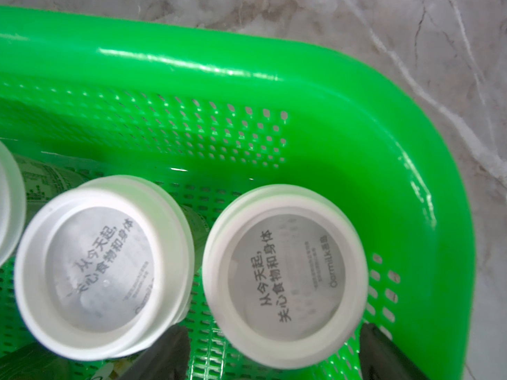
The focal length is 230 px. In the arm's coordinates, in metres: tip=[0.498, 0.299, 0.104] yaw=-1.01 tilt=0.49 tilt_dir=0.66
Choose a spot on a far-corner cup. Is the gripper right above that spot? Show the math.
Far-corner cup: pixel (285, 277)
Spot straight below the gripper: (275, 334)
Error right in the picture: about 0.004 m
Error up in the picture: about 0.023 m
Picture right, in the arm's axes = (cos(yaw), sin(yaw)) = (cos(-1.01), sin(-1.01)) = (0.532, -0.847)
Picture up, in the arm's axes = (-sin(yaw), cos(yaw)) = (0.847, 0.532)
Move = error right * picture right + error up * picture up = 0.004 * (0.532, -0.847) + 0.023 * (0.847, 0.532) = (0.022, 0.009) m
Target = tip + move = (0.498, 0.299) + (0.022, 0.009) = (0.520, 0.308) m
Length of the move = sqrt(0.022^2 + 0.009^2) = 0.024 m
Lined up (within 0.02 m)? 0.024 >= 0.02, so no
